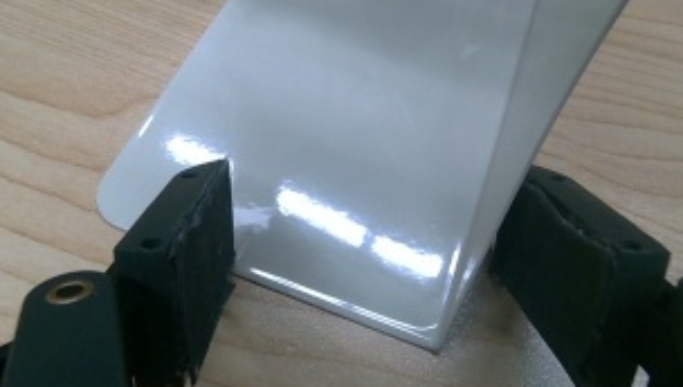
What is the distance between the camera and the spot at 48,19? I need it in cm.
The depth of the spot at 48,19 is 14.2 cm.
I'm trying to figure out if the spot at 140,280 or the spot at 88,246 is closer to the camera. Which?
Of the spot at 140,280 and the spot at 88,246, the camera is closer to the spot at 140,280.
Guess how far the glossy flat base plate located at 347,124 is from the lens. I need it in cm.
The glossy flat base plate located at 347,124 lies at roughly 12.6 cm from the camera.
